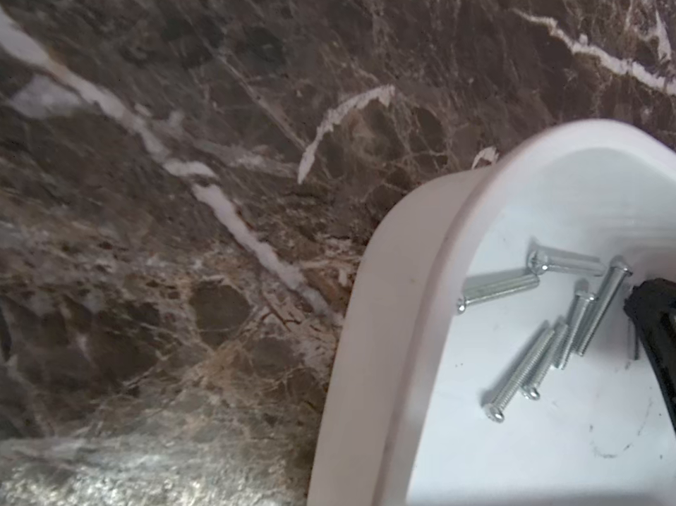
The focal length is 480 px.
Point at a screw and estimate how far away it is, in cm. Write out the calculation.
Pixel: (497, 403)
Edges: (490, 417), (547, 323)
Size in pixels = √((547 − 490)² + (417 − 323)²) = 110 px
True size ≈ 4.4 cm
Depth = focal length × true size ÷ size in pixels = 480 × 4.4 ÷ 110 = 19.2 cm
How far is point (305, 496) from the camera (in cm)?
15.9
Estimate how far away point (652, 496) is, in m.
0.259
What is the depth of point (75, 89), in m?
0.109
